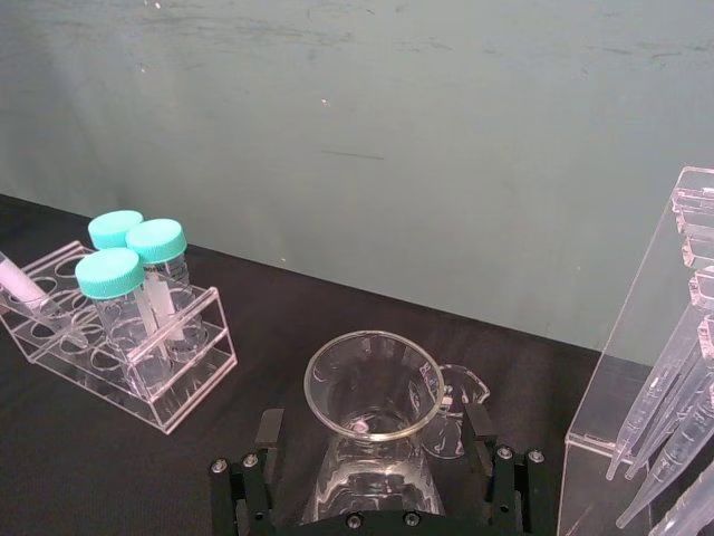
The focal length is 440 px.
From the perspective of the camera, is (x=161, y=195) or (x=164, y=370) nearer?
(x=164, y=370)

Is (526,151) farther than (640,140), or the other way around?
(526,151)

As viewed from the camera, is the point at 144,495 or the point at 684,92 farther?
the point at 684,92

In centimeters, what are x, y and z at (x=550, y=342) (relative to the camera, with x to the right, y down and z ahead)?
(15.7, 5.8, 35.2)

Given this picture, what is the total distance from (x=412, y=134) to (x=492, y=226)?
0.665ft

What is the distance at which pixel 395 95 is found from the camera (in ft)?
2.207

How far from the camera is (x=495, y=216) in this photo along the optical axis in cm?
72.3

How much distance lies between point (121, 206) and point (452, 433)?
1.117m

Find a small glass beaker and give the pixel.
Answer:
(461, 403)

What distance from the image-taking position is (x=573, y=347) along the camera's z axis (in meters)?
0.346

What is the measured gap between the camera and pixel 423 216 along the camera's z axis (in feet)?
2.560

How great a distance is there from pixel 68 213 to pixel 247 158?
0.373 metres

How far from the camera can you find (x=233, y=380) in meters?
0.334

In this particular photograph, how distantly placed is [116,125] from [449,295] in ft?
2.656

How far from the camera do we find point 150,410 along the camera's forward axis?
0.310 meters

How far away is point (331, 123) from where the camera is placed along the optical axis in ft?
2.451

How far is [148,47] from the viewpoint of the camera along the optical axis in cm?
81.3

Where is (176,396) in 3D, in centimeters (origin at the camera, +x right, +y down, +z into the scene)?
(-12.5, 8.9, 30.5)
